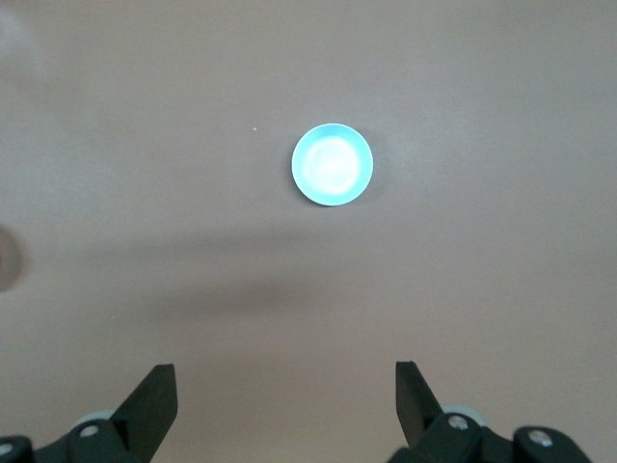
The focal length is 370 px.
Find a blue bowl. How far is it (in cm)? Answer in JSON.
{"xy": [333, 156], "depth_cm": 58.7}
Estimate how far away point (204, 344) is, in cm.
63.2
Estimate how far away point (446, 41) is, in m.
0.57
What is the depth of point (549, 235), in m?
0.60
